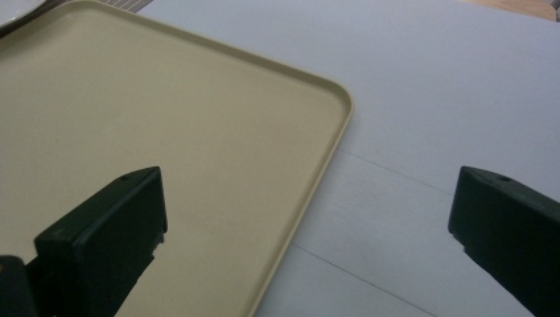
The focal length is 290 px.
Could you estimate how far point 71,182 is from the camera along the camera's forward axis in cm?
23.5

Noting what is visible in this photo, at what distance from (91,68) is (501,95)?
0.439 metres

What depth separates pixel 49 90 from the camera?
0.946 feet

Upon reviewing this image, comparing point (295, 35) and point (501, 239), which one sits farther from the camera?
point (295, 35)

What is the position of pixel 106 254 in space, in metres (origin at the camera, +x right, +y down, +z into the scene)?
(-0.039, 0.021, 0.064)

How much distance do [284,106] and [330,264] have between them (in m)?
0.153

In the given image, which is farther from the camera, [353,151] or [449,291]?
[353,151]

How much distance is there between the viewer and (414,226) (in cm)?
22.5

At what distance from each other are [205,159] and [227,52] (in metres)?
0.139

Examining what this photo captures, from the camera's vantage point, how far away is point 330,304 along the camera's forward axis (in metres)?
0.193

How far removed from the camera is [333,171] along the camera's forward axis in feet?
0.818

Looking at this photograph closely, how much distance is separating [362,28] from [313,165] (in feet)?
0.698

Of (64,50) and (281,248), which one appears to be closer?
(281,248)

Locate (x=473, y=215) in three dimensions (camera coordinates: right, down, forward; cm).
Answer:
(5.4, 1.6, 8.0)

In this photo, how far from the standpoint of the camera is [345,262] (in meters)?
0.209

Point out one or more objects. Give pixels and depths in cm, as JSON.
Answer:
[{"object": "beige tray", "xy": [131, 132], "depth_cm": 26.4}]

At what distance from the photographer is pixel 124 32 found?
1.126 ft

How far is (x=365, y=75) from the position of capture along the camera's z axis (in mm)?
313
